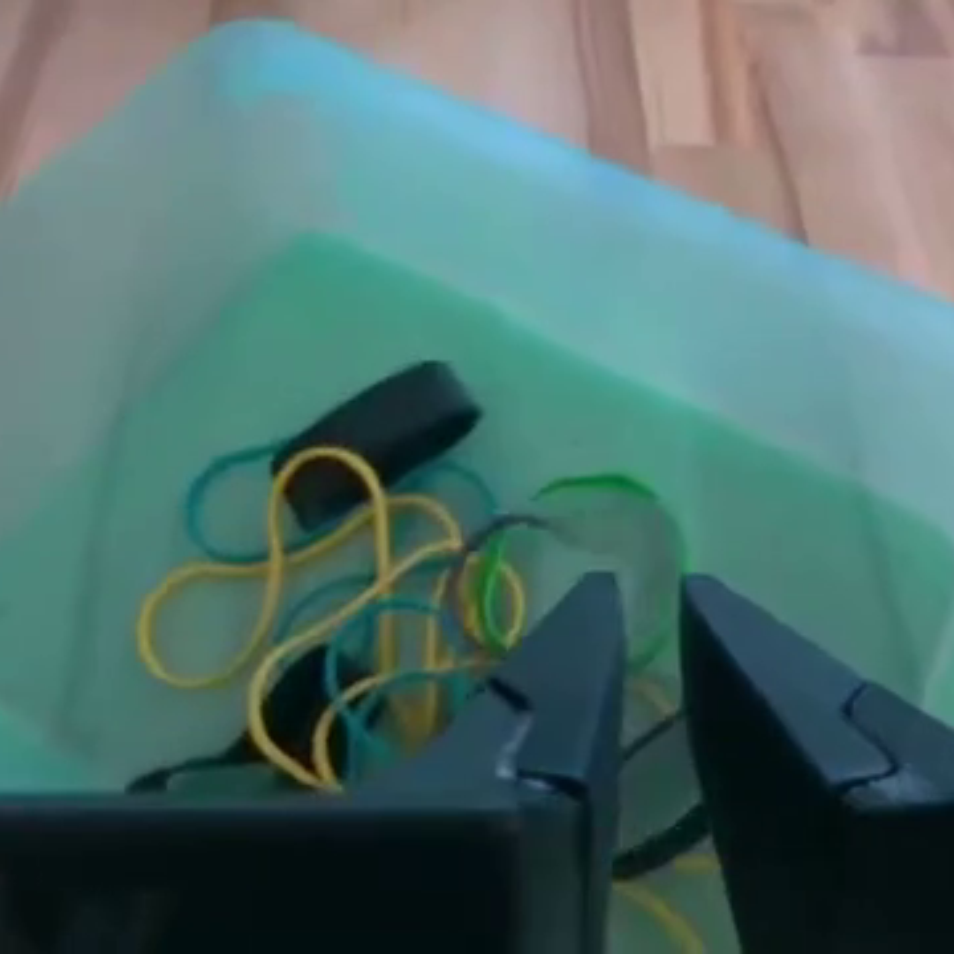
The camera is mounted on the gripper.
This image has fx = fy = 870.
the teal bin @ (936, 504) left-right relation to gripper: right
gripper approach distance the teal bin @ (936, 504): 12.9 centimeters
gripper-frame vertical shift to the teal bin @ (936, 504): 3.8 centimeters down
